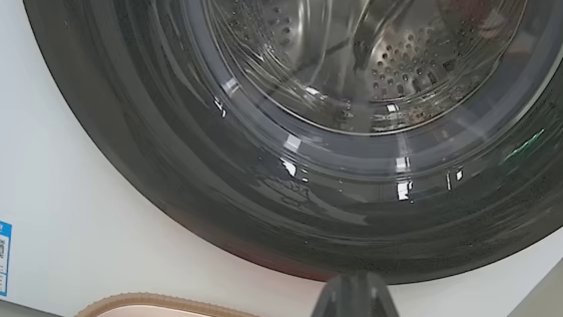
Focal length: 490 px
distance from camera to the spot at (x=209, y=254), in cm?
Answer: approx. 46.9 cm
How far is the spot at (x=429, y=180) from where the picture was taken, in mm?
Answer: approx. 402 mm
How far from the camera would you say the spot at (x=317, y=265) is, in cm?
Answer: approx. 41.3 cm
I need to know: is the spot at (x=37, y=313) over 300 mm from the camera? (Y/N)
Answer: Y
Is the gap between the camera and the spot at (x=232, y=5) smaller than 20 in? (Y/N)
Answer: Y
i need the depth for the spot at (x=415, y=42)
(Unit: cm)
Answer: approx. 38.0 cm
